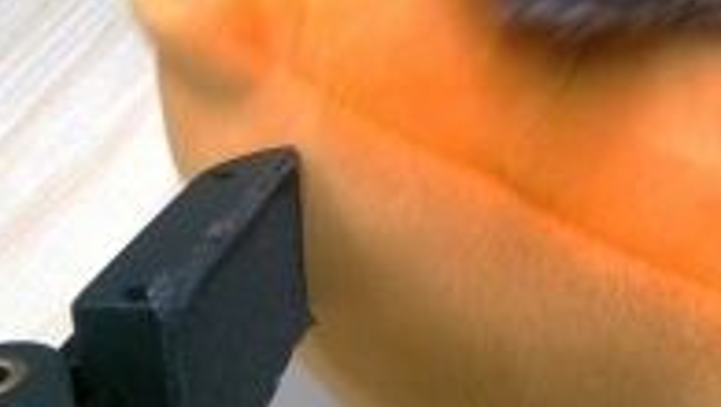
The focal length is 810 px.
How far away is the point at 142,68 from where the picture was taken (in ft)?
0.83

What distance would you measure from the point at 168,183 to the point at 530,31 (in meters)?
0.15

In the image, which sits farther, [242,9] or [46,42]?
[46,42]

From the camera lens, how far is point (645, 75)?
3.58 inches

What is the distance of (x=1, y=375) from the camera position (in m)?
0.07

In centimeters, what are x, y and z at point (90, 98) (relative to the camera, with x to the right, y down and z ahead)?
(-7.7, -3.1, 24.9)

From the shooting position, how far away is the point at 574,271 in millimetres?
95

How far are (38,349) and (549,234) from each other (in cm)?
5.5

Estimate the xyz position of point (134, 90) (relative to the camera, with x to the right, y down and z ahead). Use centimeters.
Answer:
(-6.5, -3.4, 24.8)

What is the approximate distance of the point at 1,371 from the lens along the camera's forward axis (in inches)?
2.79

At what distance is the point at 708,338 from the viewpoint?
91mm

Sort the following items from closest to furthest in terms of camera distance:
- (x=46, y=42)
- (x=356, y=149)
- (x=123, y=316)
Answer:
(x=123, y=316)
(x=356, y=149)
(x=46, y=42)

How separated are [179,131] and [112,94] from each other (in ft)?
0.51

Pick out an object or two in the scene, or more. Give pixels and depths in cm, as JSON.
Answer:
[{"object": "orange plush toy", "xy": [552, 257], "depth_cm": 9.6}]

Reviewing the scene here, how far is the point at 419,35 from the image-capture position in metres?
0.10

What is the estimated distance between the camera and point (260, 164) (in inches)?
3.55

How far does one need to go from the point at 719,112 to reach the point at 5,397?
0.253 feet

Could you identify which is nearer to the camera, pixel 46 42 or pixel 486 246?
pixel 486 246
